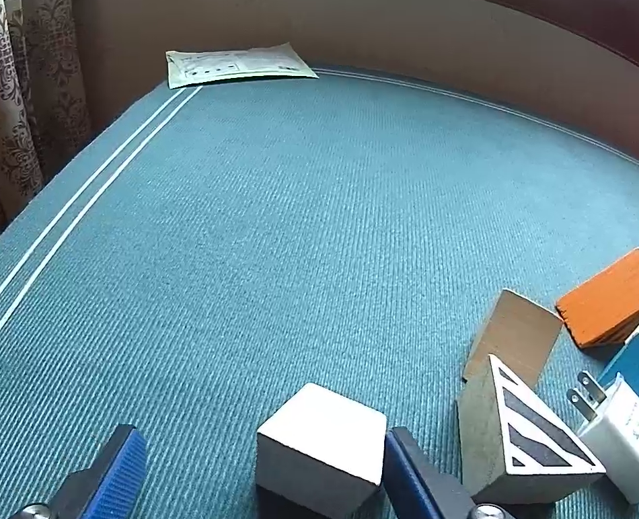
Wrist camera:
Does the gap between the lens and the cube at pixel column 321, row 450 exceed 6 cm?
yep
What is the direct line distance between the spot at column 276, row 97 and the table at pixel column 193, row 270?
22.2 cm
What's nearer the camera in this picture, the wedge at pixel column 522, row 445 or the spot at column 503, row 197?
the wedge at pixel column 522, row 445
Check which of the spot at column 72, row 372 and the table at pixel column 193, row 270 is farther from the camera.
the table at pixel column 193, row 270
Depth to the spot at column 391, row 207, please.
23.0 cm
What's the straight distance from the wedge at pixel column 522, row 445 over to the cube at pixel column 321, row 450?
6.0 cm
